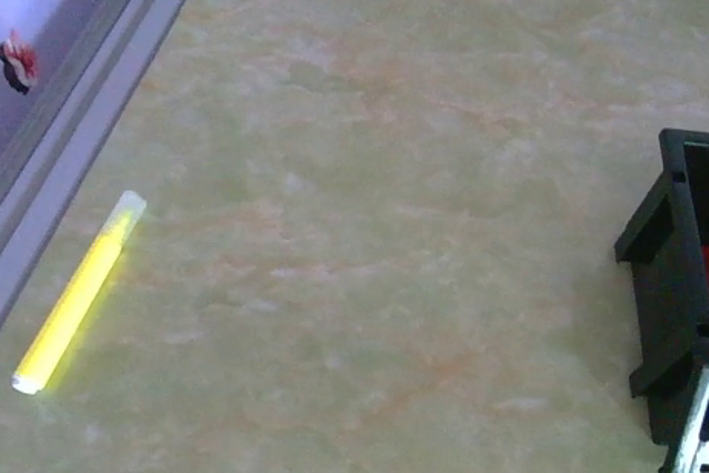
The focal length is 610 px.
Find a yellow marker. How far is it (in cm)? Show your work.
Position in the image: (80, 294)
Edges: (22, 392), (137, 193)
Apparent size = sqrt((137 - 22)^2 + (392 - 193)^2) = 230 px
Real size: about 13.5 cm
Distance = focal length * real size / apparent size = 610 * 13.5 / 230 = 35.8 cm
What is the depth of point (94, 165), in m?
0.394
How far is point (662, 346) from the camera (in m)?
0.301
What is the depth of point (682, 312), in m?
0.289
